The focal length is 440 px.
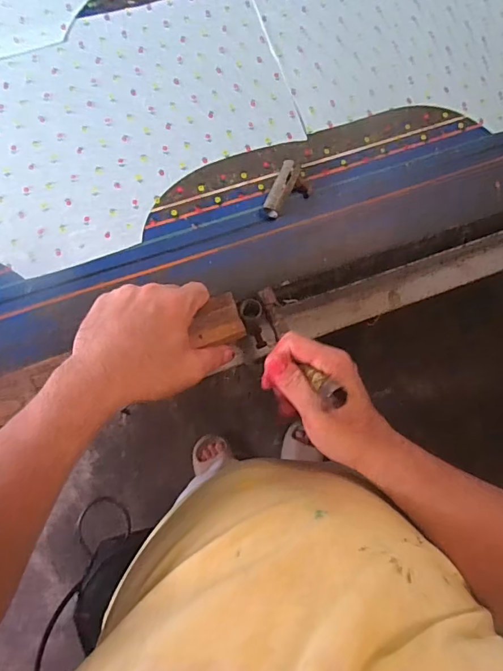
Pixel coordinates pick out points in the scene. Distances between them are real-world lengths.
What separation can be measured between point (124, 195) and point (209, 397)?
3.061ft

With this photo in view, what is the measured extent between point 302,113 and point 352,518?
1.428 feet

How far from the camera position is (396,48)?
0.54 m

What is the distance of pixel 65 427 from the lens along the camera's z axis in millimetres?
326

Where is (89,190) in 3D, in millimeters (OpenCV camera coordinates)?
(-177, -158, 479)

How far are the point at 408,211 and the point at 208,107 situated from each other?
0.26 metres

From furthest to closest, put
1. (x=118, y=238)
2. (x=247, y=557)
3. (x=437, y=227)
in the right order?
(x=437, y=227) → (x=118, y=238) → (x=247, y=557)

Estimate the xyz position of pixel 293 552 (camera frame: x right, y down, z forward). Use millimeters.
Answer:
(30, 154, 313)

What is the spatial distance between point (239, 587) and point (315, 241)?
13.61 inches

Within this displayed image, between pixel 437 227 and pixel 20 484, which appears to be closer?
pixel 20 484

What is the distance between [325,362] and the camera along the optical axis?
0.37 meters

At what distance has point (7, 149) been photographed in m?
0.48

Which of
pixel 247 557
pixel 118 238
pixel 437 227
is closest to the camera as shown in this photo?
pixel 247 557

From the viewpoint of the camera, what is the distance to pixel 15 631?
50.00 inches

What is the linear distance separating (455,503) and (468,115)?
446 mm

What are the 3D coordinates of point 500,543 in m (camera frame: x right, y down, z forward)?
(0.198, 0.166, 0.351)

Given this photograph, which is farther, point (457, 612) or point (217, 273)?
point (217, 273)

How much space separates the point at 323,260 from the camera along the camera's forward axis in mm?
495

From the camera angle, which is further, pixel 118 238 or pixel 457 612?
pixel 118 238

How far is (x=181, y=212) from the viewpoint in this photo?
0.49 metres

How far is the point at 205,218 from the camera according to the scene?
0.49 metres

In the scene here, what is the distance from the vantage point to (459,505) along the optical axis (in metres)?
0.36

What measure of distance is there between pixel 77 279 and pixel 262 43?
13.85 inches
